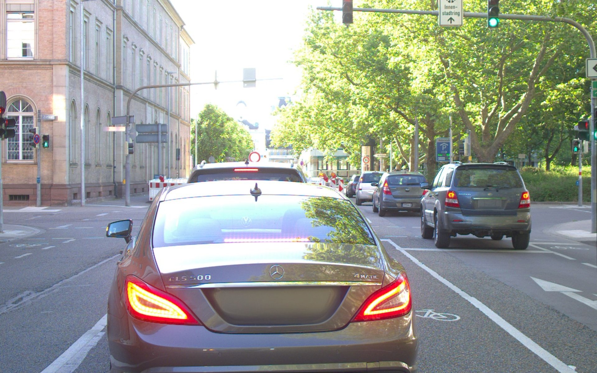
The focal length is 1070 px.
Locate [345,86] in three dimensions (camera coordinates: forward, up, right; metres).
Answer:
(73.24, 6.54, 3.39)

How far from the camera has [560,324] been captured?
10930 mm

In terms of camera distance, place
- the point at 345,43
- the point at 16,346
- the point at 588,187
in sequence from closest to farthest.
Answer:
the point at 16,346, the point at 588,187, the point at 345,43

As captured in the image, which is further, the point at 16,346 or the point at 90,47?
the point at 90,47

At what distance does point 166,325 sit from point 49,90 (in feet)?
131

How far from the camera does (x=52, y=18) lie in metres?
44.3

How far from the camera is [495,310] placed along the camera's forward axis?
38.4 ft

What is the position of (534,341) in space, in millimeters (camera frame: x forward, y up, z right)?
(9688, -1438, 2167)

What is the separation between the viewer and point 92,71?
146ft

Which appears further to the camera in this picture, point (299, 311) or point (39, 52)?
point (39, 52)

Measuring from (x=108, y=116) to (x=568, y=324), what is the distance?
43.7 m

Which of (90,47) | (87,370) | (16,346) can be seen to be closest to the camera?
(87,370)

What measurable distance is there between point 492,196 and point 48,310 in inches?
424

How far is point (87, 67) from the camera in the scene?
46370mm

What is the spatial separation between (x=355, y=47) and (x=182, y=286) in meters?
65.8

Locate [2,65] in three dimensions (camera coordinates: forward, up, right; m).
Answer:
(44.28, 4.83, -12.20)

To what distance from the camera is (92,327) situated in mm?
10518

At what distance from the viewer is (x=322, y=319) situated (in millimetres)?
5713

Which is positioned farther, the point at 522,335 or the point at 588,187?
the point at 588,187

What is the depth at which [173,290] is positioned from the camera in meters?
5.71

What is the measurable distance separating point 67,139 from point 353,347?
1570 inches

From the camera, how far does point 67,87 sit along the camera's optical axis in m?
44.3

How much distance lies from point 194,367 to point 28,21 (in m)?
41.1
